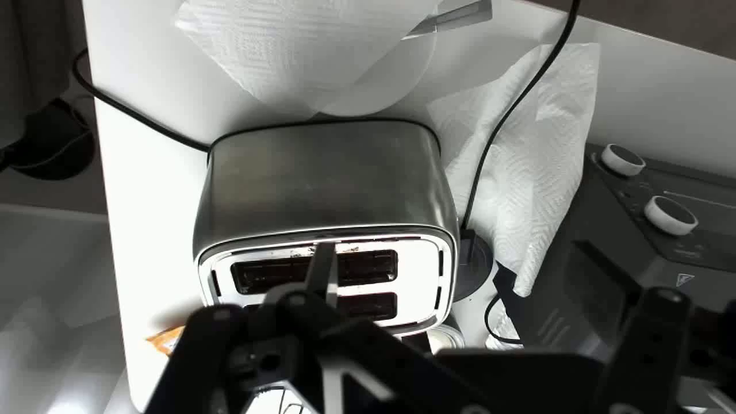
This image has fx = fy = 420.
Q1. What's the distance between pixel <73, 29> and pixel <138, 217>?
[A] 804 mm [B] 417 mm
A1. A

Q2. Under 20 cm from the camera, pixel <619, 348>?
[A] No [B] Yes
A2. B

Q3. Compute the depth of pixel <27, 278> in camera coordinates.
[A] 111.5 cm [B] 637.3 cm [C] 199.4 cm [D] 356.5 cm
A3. A

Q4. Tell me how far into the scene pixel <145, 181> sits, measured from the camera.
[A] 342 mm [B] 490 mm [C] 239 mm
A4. B

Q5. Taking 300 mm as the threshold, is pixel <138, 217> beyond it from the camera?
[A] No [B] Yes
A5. B

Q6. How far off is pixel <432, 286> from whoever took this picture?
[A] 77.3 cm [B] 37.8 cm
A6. B

